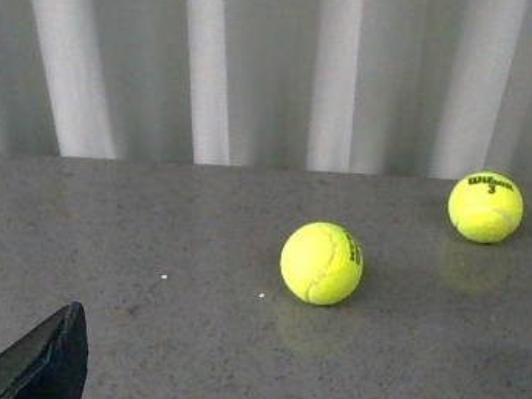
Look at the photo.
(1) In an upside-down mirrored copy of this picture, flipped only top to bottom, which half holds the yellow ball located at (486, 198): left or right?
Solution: right
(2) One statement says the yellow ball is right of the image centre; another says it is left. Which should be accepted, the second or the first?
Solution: the first
